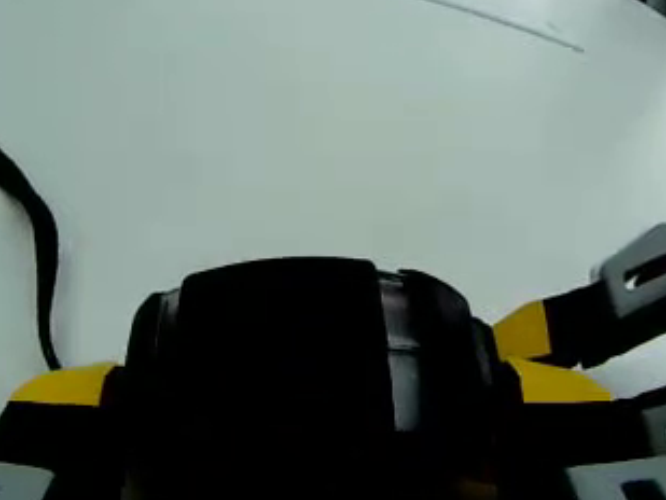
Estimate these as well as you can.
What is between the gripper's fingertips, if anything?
A bulky black object
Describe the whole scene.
A gripper with yellow-tipped fingers has a dark, bulky object with a few shiny grey patches between them at the bottom of the view. Behind it is a plain, pale surface, with a dark cord-like strip curving along the left and a thin line near the top.
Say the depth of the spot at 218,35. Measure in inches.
10.2 inches
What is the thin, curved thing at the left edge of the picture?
It looks like a black cable or strap lying on the pale surface.
